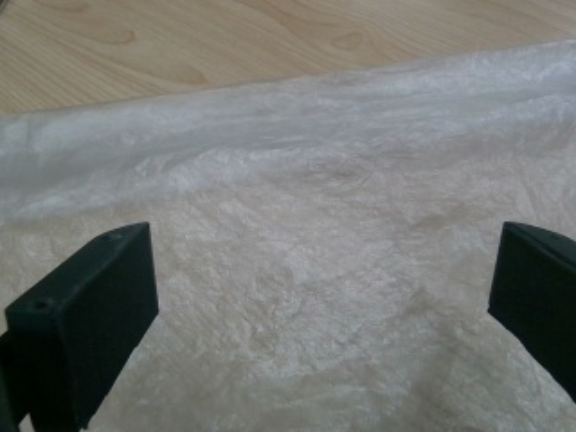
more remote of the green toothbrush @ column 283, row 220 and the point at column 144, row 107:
Green toothbrush not found.
